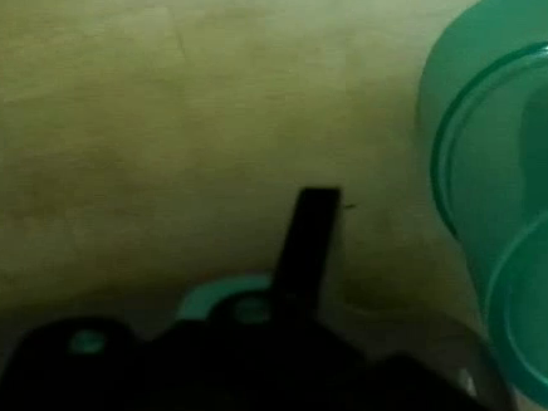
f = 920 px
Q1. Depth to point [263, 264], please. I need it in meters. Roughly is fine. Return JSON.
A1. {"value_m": 0.38}

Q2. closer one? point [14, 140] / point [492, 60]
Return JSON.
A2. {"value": "point [492, 60]"}

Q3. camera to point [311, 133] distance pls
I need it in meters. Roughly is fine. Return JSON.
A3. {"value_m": 0.35}

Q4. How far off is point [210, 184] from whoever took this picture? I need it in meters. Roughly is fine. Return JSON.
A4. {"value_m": 0.36}

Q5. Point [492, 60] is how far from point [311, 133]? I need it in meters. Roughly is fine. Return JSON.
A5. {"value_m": 0.09}

